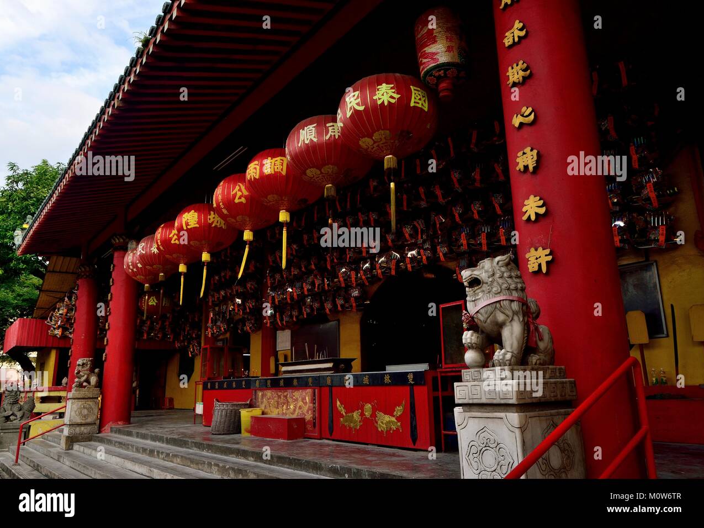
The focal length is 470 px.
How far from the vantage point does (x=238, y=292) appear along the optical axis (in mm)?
11207

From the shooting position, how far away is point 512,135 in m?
3.64

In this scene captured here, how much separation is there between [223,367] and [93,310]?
376 cm

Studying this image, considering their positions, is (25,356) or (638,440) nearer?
(638,440)

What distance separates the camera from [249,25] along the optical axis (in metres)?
4.84

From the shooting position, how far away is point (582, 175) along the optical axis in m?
3.32

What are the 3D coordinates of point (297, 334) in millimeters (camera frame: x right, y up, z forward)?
(-1312, -1701, 11150)

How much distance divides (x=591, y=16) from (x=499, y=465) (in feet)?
17.5

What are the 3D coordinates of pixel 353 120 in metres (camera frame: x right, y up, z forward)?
(0.01, 1.33, 4.32)

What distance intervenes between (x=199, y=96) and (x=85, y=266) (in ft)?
27.3

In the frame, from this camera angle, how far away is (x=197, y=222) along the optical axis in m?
6.77

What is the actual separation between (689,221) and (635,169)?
104cm

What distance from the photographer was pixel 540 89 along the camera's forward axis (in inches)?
139

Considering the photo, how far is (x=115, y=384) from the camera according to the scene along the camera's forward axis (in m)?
9.70

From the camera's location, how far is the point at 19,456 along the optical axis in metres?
8.78

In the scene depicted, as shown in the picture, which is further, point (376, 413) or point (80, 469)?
point (80, 469)

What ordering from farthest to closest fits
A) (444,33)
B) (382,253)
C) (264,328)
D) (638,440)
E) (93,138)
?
1. (264,328)
2. (382,253)
3. (93,138)
4. (444,33)
5. (638,440)

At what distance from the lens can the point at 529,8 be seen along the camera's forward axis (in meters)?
3.68

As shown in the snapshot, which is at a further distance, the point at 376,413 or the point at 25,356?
the point at 25,356

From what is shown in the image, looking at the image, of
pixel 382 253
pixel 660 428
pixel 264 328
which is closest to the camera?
pixel 660 428

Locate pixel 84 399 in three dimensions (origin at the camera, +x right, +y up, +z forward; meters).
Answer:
(-5.24, -2.66, 9.10)

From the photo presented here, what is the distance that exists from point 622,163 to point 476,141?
5.64ft

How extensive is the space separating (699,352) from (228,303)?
9404 millimetres
